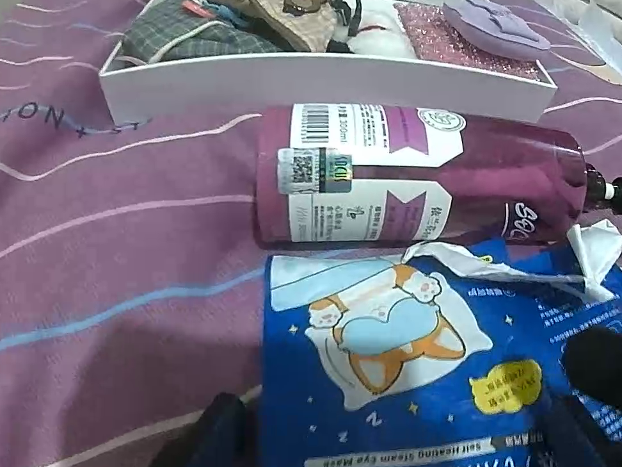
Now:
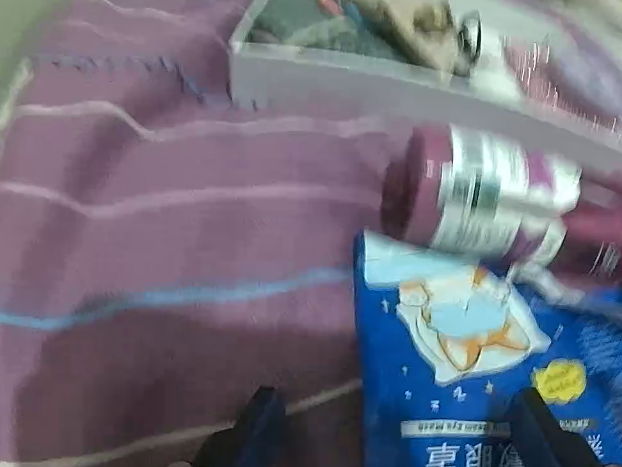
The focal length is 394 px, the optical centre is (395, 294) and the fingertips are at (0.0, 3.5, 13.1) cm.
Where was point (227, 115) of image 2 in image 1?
[102, 142]
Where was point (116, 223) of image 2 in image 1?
out of view
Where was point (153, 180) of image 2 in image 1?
[28, 221]
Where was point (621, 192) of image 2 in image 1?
[525, 133]
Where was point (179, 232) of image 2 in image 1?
[48, 264]
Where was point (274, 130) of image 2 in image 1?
[144, 147]
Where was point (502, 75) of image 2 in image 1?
[391, 42]
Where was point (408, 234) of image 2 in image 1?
[265, 230]
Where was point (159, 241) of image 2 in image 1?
[31, 276]
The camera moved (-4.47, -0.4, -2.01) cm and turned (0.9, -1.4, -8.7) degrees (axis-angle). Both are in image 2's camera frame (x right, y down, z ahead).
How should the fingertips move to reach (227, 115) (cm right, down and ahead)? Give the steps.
Match in image 1: (102, 142)
Lens distortion: too large to triangulate
Depth by eye ≈ 16.8 cm
Right of the camera ≈ -8.3 cm
Down from the camera ≈ -8.9 cm
Offset = (right, down, depth) − fingertips = (-8.3, -8.9, 16.8) − (0.0, 3.5, 13.1) = (-8.3, -12.4, 3.7) cm
Would closing now pinch that exact spot? no
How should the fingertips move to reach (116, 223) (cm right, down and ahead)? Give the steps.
Match in image 1: out of view, so can't triangulate
Depth by eye ≈ 11.2 cm
Right of the camera ≈ -9.8 cm
Down from the camera ≈ -2.5 cm
Offset = (right, down, depth) − fingertips = (-9.8, -2.5, 11.2) − (0.0, 3.5, 13.1) = (-9.8, -6.0, -1.9) cm
Would closing now pinch that exact spot? no
